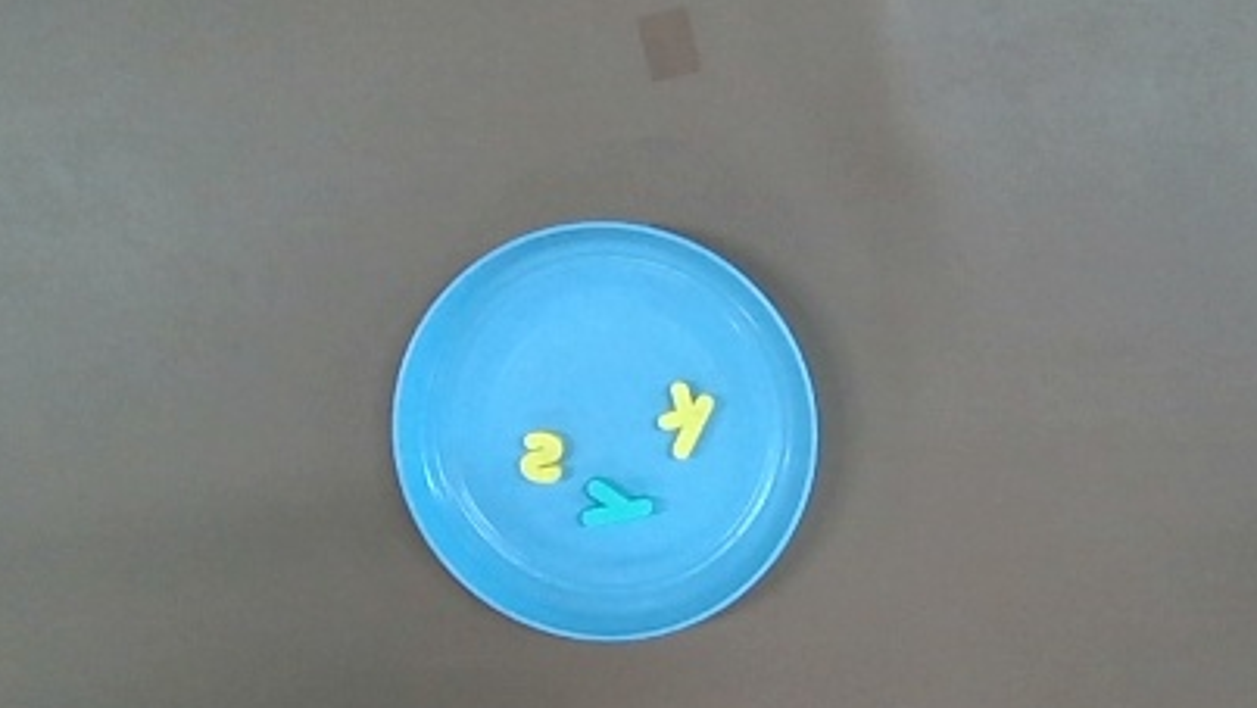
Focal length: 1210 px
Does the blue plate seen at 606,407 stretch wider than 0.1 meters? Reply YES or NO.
YES.
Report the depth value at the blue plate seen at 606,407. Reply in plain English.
I'd say 0.578 meters.
